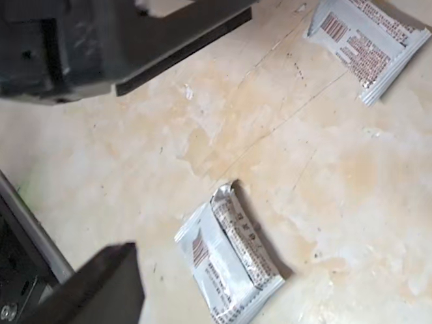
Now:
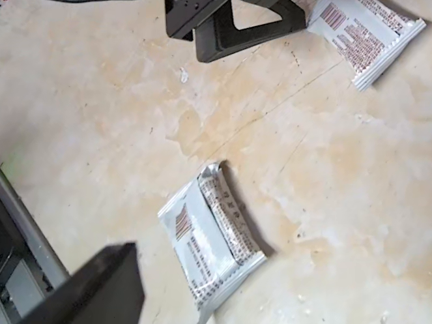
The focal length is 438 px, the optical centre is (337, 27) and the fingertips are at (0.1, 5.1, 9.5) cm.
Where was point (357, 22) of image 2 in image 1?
[360, 33]
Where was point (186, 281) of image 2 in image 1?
[207, 308]
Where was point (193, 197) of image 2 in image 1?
[208, 222]
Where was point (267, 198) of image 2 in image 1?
[281, 217]
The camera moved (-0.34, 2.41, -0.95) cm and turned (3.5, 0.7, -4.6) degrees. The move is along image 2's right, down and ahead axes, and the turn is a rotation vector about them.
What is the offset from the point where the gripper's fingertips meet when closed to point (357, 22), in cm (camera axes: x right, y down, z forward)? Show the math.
Match in image 1: (360, 33)
Lens distortion: small
With the camera's turn undone = (360, 33) rotated by (-3.5, -0.7, 4.6) degrees = (353, 61)
Shift in y = 61 - 22 = 39 px
Pixels from centre = 61 - 27 = 34 px
Depth = (focal length * move down - pixels from centre * move ahead) / shift = (438 * 2.41 - 34 * (-0.95)) / 39 = (1055.58 - (-32.3)) / 39 = 1087.88 / 39 = 27.9 cm
Right of the camera = (x - centre x) * depth / focal length = (357 - 337) * 27.9 / 438 = 1.3 cm
Down from the camera = (y - centre y) * depth / focal length = (22 - 27) * 27.9 / 438 = -0.3 cm
Offset = (right, down, depth) - fingertips = (1.3, -0.3, 27.9) - (0.1, 5.1, 9.5) = (1.2, -5.4, 18.4) cm
If I closed now, would that point be between the fingertips? no
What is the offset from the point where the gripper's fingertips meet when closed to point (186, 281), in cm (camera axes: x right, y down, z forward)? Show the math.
Match in image 1: (207, 308)
Lens distortion: small
With the camera's turn undone = (207, 308) rotated by (-3.5, -0.7, 4.6) degrees = (171, 336)
Shift in y = 336 - 281 = 55 px
Pixels from centre = 336 - 27 = 309 px
Depth = (focal length * move down - pixels from centre * move ahead) / shift = (438 * 2.41 - 309 * (-0.95)) / 55 = (1055.58 - (-293.55)) / 55 = 1349.13 / 55 = 24.5 cm
Right of the camera ~ -8.4 cm
Down from the camera ~ 13.3 cm
Offset = (right, down, depth) - fingertips = (-8.4, 13.3, 24.5) - (0.1, 5.1, 9.5) = (-8.5, 8.2, 15.0) cm
If I closed now, would that point be between the fingertips? no
